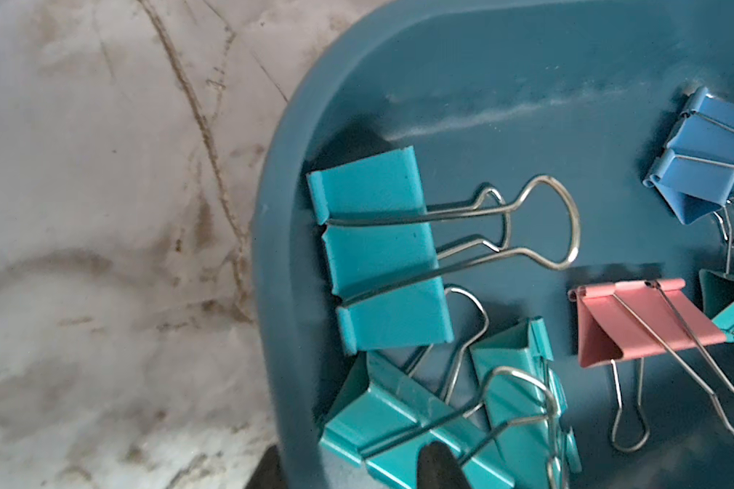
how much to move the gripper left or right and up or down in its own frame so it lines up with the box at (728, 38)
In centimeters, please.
right by 12.2; up by 5.6
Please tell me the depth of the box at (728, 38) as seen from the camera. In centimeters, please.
16.3
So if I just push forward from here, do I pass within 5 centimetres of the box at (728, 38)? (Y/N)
N.
